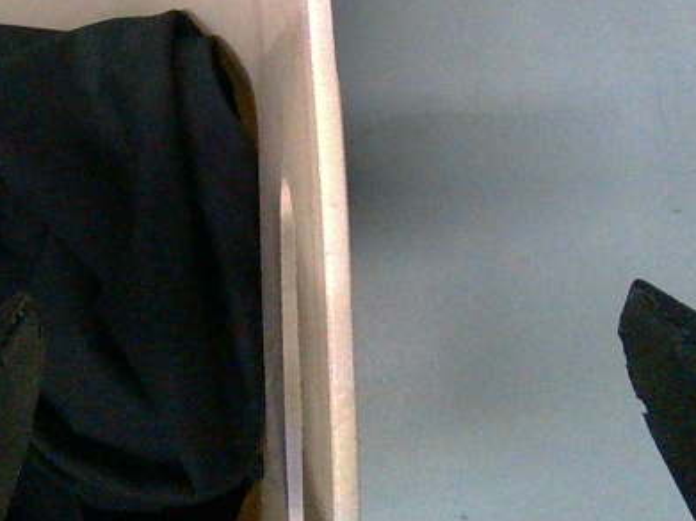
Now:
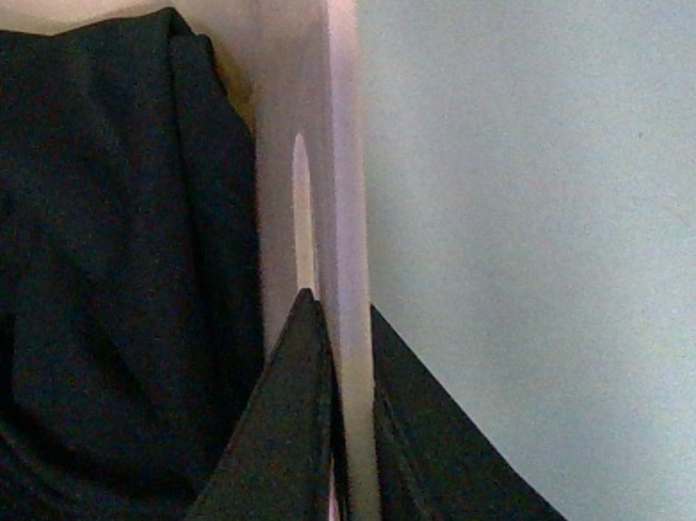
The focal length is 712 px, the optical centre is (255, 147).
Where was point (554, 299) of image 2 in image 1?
[562, 218]
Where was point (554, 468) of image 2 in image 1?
[551, 396]
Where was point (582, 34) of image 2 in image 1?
out of view
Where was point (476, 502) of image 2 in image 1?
on the gripper
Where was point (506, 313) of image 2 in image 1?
[509, 232]
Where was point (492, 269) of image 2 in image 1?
[496, 184]
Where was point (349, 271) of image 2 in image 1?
moved
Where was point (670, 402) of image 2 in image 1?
hidden
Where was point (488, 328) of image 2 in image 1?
[489, 246]
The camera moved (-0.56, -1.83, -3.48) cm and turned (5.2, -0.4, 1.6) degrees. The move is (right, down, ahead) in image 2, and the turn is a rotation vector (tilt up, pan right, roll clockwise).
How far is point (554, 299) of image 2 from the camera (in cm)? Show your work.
Match in image 1: (562, 218)
Lens distortion: small
Corrected for the turn = (562, 218) rotated by (-5.2, 0.4, -1.6) degrees = (575, 275)
Shift in y = 275 - 299 = -24 px
Pixels from centre = 275 - 147 = 128 px
Depth = (focal length * move down - pixels from centre * move ahead) / shift = (712 * (-1.83) - 128 * (-3.48)) / (-24) = (-1302.96 - (-445.44)) / (-24) = -857.52 / (-24) = 35.7 cm
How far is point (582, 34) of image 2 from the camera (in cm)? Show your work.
Match in image 1: out of view, so can't triangulate
Estimated depth: about 38.1 cm
